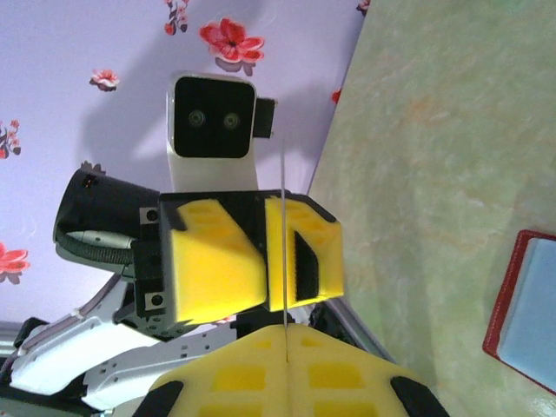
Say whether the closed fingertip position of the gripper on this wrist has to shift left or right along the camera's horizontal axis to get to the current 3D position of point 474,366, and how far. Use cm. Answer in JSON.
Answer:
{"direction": "right", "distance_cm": 16.3}

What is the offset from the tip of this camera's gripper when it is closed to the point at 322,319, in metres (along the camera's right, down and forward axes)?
(0.059, 0.122, 0.395)

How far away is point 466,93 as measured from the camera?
0.357 metres

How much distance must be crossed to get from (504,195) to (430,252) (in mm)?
95

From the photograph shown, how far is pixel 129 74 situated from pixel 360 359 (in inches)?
25.15

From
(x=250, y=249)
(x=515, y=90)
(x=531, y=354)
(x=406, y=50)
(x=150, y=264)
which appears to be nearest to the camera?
(x=250, y=249)

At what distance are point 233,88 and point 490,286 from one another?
266mm

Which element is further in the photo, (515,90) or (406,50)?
(406,50)

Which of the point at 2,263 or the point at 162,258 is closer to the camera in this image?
the point at 162,258

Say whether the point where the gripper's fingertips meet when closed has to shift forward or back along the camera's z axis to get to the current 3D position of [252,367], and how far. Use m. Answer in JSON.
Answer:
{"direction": "back", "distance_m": 0.022}

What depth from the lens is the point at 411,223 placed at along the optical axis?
1.296 ft

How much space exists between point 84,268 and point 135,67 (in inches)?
15.48

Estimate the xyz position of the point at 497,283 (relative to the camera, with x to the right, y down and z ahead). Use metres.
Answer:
(0.182, 0.063, 0.281)

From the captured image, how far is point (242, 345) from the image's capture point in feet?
0.255

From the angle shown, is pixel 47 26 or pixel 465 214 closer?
pixel 465 214

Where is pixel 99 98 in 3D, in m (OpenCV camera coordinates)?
(-0.312, -0.191, 0.579)

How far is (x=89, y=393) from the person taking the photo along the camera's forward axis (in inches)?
14.78

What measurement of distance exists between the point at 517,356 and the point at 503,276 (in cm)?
6.4

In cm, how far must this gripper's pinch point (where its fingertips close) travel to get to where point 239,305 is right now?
2.6

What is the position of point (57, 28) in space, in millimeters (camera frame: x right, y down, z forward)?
(-357, -290, 537)

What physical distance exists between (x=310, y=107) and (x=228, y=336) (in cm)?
46.8

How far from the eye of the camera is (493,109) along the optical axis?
320 mm

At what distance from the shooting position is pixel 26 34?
0.528m

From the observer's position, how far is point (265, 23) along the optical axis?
2.015 feet

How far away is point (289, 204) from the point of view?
0.165 m

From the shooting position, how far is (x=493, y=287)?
11.16 inches

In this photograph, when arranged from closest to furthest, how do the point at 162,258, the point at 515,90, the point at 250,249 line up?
the point at 250,249 < the point at 162,258 < the point at 515,90
